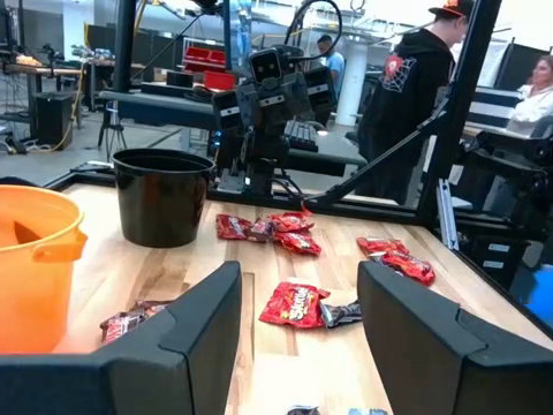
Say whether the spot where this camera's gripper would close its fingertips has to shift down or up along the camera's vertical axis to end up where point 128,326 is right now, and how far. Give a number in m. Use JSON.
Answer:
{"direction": "down", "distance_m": 0.084}

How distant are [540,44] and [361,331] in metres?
4.44

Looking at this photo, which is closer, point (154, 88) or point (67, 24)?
point (154, 88)

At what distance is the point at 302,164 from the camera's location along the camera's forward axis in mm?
1096

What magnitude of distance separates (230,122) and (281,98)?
8.8 centimetres

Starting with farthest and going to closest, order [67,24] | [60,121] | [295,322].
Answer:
[67,24] > [60,121] > [295,322]

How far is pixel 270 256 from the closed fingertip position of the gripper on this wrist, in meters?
0.45

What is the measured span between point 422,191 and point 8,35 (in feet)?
15.43

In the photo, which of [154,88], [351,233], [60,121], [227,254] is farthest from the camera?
[60,121]

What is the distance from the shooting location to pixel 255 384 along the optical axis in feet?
1.03

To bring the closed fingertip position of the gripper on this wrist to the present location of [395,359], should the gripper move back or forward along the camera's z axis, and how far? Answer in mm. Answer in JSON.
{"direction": "back", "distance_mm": 27}

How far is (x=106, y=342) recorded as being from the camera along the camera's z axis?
308 mm

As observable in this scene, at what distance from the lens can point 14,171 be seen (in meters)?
3.30

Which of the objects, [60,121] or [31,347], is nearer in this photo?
[31,347]

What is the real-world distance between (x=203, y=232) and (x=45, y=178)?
326.8cm

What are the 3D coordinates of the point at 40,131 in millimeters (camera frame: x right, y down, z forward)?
(-2626, -841, 4063)

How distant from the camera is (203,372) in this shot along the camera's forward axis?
0.07 metres

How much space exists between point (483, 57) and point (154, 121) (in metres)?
0.82

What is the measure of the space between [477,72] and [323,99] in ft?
1.10

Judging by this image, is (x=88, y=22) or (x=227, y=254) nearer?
(x=227, y=254)

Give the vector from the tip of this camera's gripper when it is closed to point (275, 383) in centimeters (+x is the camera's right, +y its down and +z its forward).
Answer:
(-0.8, 13.2, 21.1)

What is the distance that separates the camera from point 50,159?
12.286ft

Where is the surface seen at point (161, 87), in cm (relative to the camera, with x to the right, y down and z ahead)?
(-38.0, -39.8, 122.6)

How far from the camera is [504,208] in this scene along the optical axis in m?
0.92

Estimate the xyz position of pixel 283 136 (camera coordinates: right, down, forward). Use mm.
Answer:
(14, -134, 711)

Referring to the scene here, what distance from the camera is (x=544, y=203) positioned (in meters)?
0.80

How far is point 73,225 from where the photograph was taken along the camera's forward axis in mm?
286
